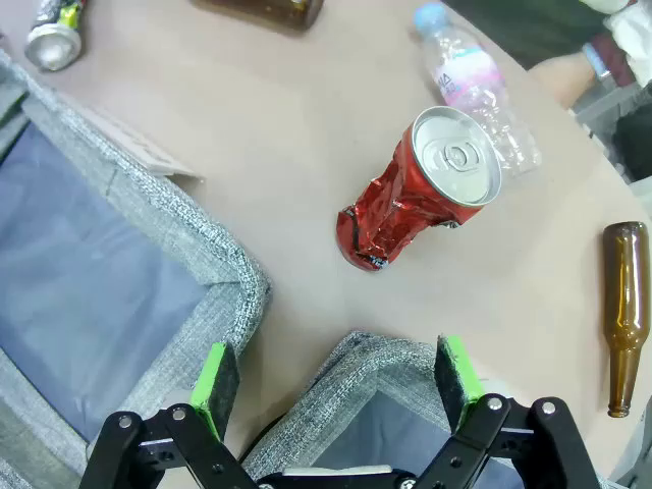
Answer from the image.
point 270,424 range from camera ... 0.238 m
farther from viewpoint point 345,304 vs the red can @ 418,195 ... point 345,304
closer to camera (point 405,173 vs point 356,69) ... point 405,173
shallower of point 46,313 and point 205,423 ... point 205,423
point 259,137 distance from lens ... 0.265 m
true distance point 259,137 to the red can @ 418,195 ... 0.152 m
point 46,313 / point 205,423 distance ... 0.218 m
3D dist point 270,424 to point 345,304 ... 0.102 m
